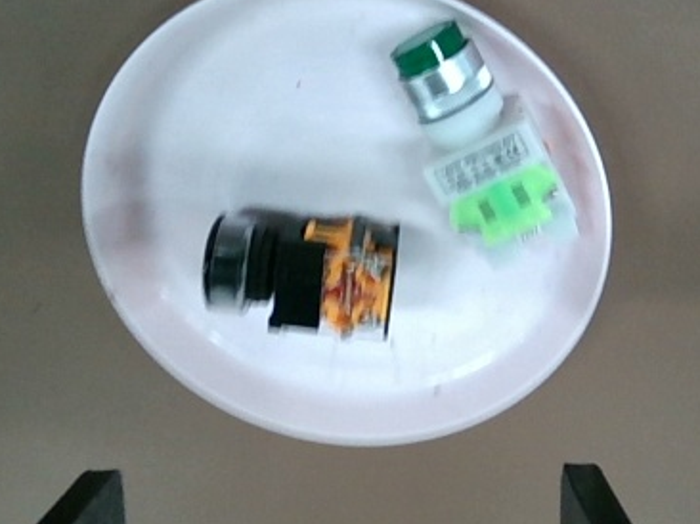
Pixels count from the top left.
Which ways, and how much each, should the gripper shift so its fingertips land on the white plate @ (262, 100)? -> 3.6 centimeters to the left, 8.9 centimeters up, 10.3 centimeters forward
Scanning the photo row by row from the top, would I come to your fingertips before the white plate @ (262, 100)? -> no
